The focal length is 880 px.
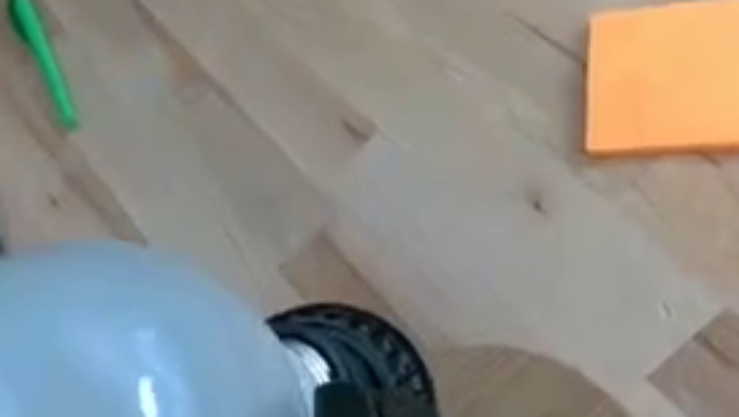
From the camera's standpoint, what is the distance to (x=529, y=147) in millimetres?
426

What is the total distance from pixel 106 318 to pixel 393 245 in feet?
1.073

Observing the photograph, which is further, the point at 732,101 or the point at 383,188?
the point at 383,188

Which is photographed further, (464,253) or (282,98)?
(282,98)

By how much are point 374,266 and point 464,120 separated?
8.6 cm

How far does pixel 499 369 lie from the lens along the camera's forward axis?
1.152 ft

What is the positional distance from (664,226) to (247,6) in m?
0.273

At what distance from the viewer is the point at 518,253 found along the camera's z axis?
404 mm

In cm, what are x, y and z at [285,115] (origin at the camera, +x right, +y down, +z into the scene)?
(-4.7, -5.0, 48.1)

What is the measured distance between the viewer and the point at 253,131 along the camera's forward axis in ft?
1.587

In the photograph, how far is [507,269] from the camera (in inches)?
15.84

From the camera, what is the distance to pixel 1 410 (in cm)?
9.4

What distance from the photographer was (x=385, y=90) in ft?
1.534

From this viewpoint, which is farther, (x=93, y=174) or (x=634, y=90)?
(x=93, y=174)

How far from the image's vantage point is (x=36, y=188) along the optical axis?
0.518 metres

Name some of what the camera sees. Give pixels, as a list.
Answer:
- black socket (345,353)

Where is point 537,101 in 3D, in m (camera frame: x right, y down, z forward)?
(0.079, -0.050, 0.436)

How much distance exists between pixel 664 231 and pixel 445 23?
0.162 metres
